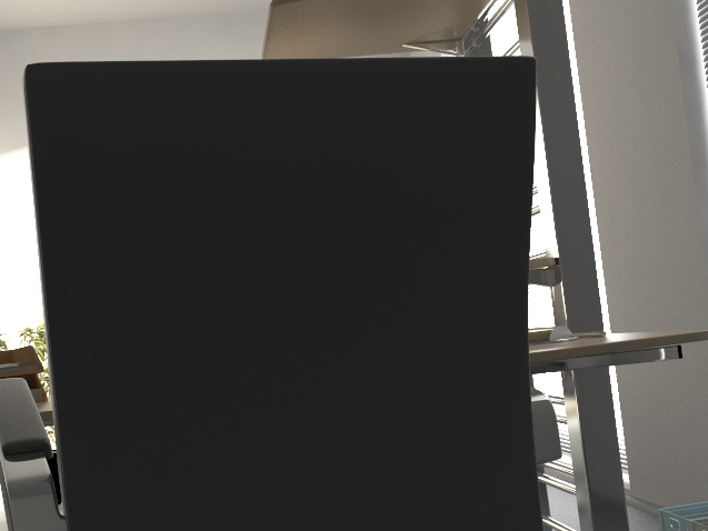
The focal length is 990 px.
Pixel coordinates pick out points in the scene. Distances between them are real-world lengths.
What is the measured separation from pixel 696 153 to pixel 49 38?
4.63 meters

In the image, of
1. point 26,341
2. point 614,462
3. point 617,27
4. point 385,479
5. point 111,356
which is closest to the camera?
point 111,356

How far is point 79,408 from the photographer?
2.84 ft

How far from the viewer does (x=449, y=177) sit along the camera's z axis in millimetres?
968

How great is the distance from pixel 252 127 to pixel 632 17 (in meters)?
2.81

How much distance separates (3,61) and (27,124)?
599 centimetres

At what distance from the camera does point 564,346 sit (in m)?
1.52

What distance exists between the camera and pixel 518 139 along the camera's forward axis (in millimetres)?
990

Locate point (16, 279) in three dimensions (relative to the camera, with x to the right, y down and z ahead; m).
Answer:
(-2.15, 0.09, 6.26)

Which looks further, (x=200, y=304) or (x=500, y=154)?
(x=500, y=154)

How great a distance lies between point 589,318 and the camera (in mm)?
1891

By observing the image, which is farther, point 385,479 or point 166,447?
point 385,479

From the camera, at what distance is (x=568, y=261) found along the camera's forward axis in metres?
1.89

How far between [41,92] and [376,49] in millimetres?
1655

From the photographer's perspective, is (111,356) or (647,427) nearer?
(111,356)

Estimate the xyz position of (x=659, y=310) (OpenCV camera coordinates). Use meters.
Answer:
(1.06, 0.16, 3.41)

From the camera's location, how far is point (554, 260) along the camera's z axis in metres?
1.89

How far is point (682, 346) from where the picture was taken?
3265mm

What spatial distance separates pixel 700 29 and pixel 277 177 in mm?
2562

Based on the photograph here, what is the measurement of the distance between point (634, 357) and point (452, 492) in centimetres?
61

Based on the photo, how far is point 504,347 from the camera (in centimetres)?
103

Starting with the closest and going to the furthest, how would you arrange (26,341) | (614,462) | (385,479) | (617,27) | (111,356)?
1. (111,356)
2. (385,479)
3. (614,462)
4. (617,27)
5. (26,341)

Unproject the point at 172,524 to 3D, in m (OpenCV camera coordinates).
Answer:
(-0.17, 0.24, 0.90)
